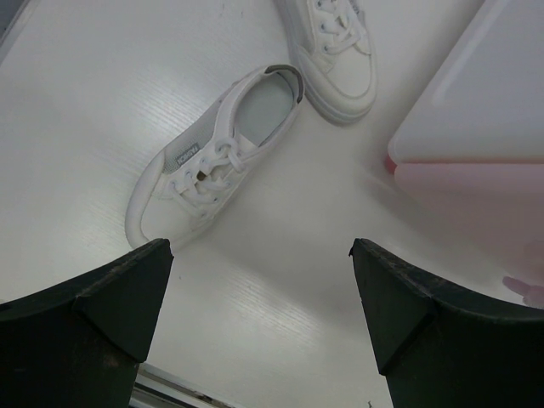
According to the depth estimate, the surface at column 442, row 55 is 16.2 inches from the camera.
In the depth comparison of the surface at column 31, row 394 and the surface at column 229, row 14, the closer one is the surface at column 31, row 394.
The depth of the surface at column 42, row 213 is 13.5 inches.
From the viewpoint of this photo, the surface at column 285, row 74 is 12.6 inches away.
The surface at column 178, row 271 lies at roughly 14.9 inches from the camera.
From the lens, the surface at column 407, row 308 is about 3.6 inches away.
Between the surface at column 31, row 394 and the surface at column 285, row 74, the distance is 12.1 inches.
